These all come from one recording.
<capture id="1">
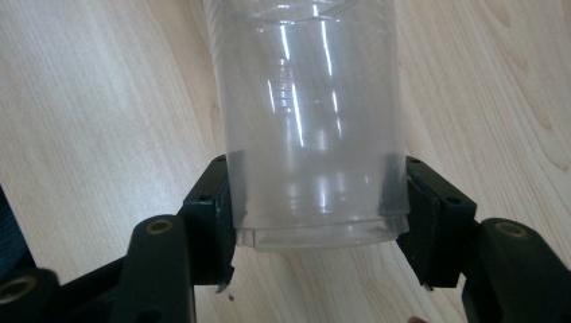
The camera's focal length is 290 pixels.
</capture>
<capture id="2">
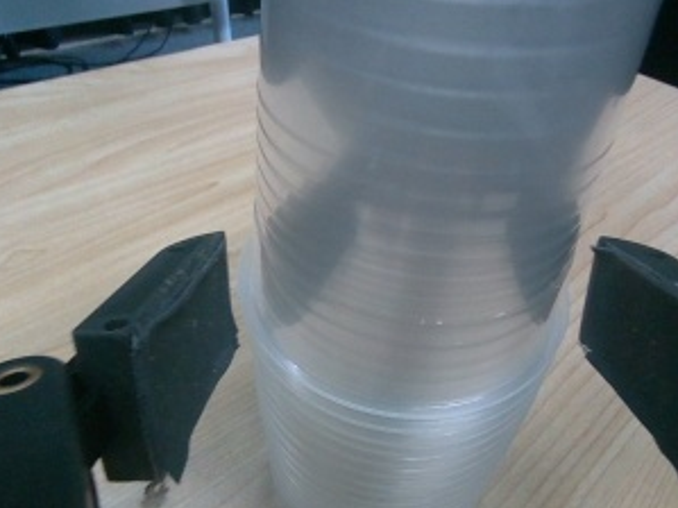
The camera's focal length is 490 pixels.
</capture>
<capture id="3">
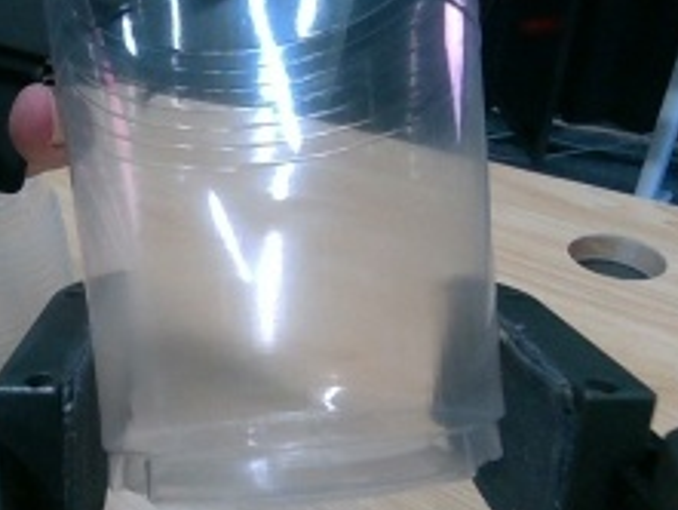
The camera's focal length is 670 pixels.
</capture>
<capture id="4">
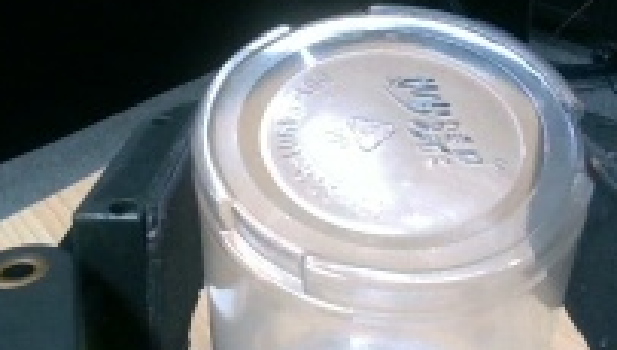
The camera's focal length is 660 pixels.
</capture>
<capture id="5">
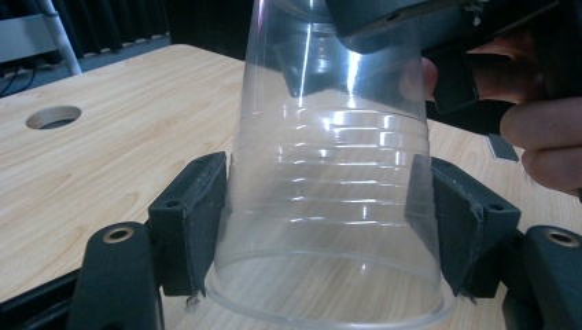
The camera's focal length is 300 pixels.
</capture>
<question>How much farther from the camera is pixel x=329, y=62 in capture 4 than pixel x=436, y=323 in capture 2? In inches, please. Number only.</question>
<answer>0.8</answer>
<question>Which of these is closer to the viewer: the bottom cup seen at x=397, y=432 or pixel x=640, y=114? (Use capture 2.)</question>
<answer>bottom cup seen at x=397, y=432</answer>
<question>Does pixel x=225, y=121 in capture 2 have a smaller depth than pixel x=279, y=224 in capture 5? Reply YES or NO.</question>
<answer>NO</answer>
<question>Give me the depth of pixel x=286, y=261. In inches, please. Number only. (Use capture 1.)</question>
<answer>7.3</answer>
